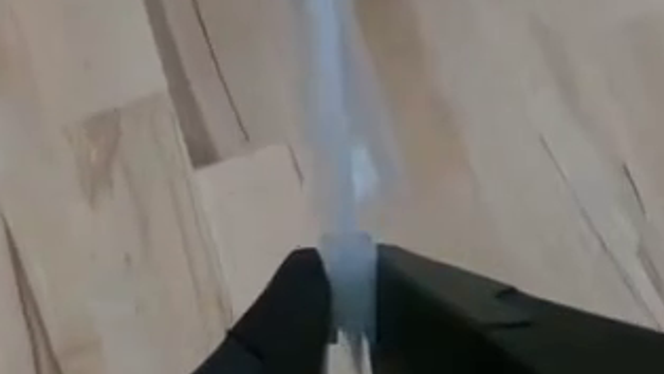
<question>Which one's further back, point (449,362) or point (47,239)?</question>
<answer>Point (47,239).</answer>
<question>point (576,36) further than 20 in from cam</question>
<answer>No.</answer>
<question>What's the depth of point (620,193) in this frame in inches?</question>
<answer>9 in.</answer>
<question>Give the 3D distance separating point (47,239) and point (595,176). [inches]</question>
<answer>7 in.</answer>
